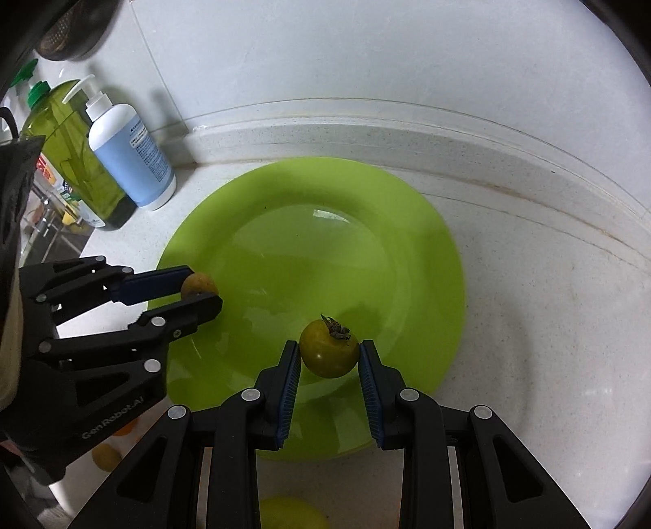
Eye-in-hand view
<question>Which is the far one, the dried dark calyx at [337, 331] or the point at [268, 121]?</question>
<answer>point at [268, 121]</answer>
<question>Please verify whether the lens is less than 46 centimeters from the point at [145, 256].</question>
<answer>yes</answer>
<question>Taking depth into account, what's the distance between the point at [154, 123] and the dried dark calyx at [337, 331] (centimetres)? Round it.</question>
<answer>33</answer>
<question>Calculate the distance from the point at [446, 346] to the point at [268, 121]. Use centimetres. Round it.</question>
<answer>24</answer>
